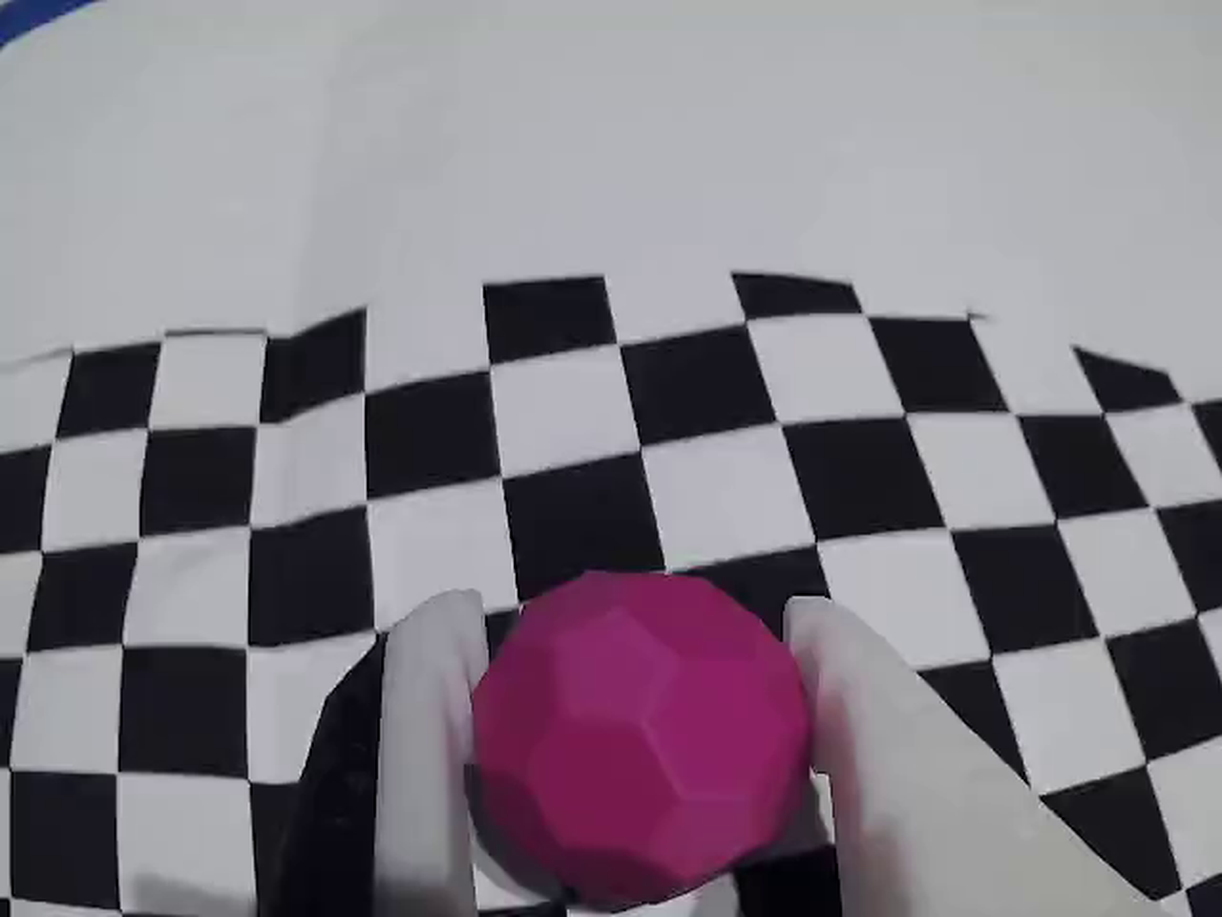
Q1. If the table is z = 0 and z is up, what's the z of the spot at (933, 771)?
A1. 42 mm

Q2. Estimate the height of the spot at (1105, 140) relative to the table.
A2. 0 mm

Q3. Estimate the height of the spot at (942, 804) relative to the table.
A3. 44 mm

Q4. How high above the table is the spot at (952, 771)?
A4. 43 mm

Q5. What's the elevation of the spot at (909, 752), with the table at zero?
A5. 40 mm

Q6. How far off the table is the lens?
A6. 122 mm

